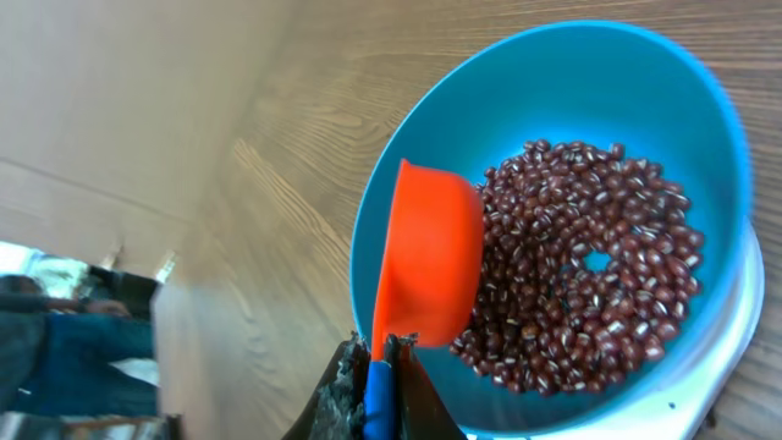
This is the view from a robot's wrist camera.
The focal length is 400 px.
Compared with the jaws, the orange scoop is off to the right.
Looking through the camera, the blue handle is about 68 millimeters away.
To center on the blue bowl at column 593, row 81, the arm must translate right.
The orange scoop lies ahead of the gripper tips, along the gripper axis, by 28 millimeters.
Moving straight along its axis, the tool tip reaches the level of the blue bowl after 115 millimeters.
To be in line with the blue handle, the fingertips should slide 1 millimeter left.
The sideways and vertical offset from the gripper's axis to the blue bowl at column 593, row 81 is 91 millimeters to the right and 54 millimeters up.
